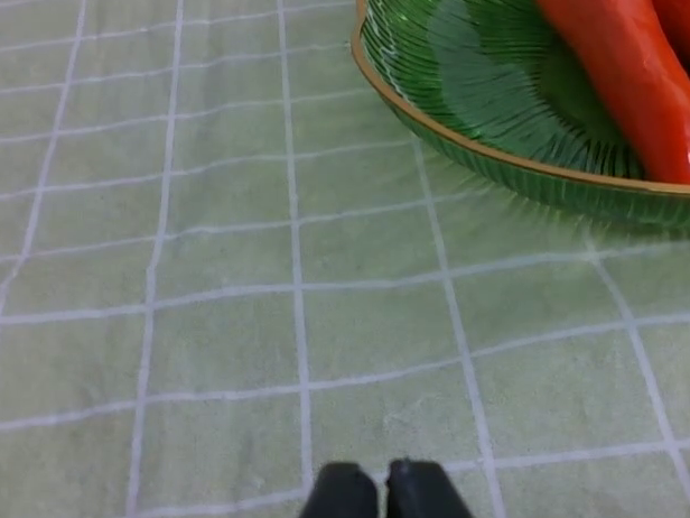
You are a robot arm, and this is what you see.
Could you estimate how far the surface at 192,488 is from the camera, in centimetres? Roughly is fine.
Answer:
Roughly 27 cm.
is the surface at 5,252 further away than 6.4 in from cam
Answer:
Yes.
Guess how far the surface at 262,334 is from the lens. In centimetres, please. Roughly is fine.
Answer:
31 cm, roughly.
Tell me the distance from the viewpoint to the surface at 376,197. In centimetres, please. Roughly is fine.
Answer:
That's 36 cm.
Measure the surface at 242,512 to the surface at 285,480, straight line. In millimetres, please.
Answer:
They're about 14 mm apart.
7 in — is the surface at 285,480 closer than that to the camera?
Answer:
No.
